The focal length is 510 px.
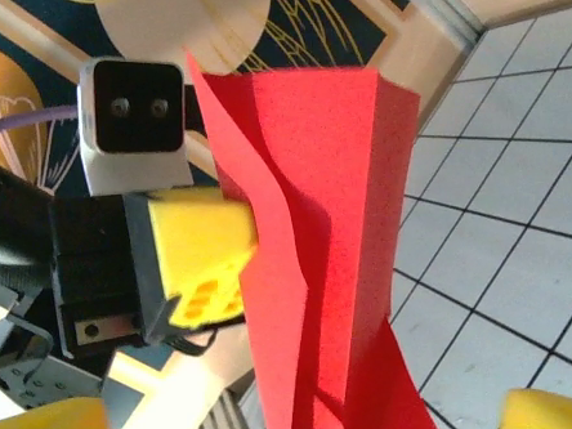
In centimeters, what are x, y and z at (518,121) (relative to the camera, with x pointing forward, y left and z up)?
(60.4, -27.7, 11.0)

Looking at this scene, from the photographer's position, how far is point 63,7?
0.686 metres

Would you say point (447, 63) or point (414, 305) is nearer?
point (414, 305)

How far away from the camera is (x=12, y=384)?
31.3 cm

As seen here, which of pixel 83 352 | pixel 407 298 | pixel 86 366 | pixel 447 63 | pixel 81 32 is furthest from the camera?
pixel 447 63

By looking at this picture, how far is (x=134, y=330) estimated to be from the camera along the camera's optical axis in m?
0.214

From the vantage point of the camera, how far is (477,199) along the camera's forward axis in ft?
1.926

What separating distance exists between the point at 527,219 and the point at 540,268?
6.5 centimetres

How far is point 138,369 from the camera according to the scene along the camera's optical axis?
2.601ft

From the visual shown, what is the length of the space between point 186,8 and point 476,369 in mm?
606

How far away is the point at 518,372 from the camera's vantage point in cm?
41.6

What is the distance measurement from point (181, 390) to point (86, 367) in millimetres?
555

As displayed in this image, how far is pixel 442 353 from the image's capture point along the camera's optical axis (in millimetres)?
496

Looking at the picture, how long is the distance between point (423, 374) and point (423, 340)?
0.038 meters

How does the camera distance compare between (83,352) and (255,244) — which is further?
(83,352)

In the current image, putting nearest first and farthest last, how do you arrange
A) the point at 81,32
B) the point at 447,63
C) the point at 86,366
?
1. the point at 86,366
2. the point at 81,32
3. the point at 447,63

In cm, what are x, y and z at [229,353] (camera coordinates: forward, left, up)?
(83.4, 9.2, -23.0)

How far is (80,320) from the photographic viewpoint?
0.204 metres

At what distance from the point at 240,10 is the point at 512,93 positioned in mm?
400

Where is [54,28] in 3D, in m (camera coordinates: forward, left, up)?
(0.686, 0.309, 0.248)

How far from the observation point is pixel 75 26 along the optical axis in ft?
2.276

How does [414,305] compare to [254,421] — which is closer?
[414,305]

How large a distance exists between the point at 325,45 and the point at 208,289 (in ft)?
2.306
